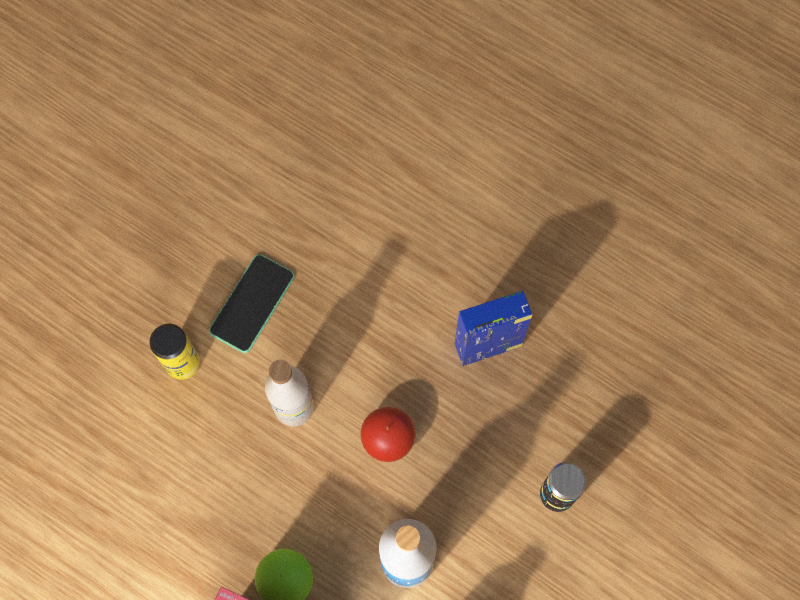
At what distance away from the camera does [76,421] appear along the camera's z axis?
6.453 ft

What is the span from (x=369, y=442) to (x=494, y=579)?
26.9cm

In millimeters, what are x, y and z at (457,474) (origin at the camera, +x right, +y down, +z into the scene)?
(85, 259, 1941)

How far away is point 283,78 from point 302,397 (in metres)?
0.582

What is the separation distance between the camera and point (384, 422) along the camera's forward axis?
189.0cm

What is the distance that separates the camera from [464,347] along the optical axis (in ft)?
6.216

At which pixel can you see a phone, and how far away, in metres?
(251, 303), 2.011 metres

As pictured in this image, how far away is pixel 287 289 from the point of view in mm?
2022

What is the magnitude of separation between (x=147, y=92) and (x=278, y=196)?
0.283m

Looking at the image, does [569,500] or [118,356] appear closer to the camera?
[569,500]

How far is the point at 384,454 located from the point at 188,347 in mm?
322

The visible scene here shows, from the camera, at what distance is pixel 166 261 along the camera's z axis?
6.692 feet

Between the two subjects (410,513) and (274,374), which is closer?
(274,374)

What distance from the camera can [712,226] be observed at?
6.734 ft

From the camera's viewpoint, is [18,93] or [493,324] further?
[18,93]

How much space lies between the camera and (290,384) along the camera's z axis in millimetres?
1784

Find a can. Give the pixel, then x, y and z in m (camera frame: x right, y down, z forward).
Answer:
[174,351], at (-0.321, 0.073, 1.859)

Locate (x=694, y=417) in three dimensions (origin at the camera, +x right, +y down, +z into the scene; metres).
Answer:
(0.443, 0.177, 1.964)

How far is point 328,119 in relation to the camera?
210.8 centimetres
